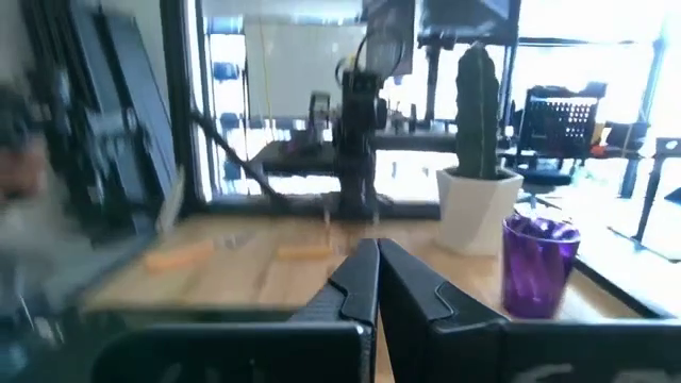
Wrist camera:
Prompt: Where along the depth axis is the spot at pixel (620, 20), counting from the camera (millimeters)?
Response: ~3160 millimeters

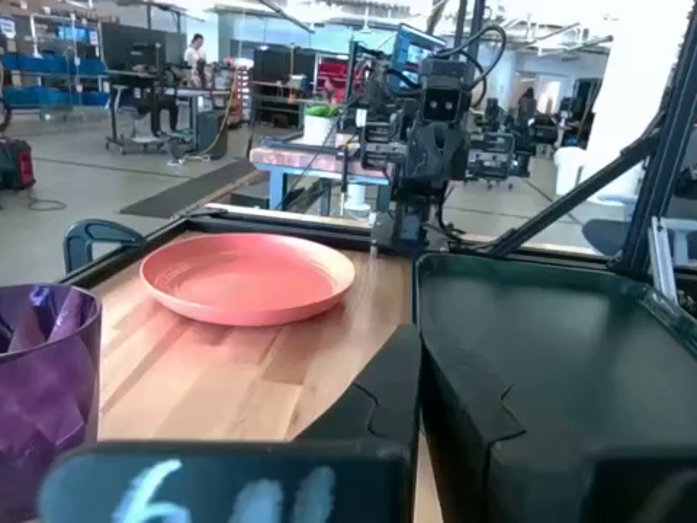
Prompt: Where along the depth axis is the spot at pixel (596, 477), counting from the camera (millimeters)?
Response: ~36 millimeters

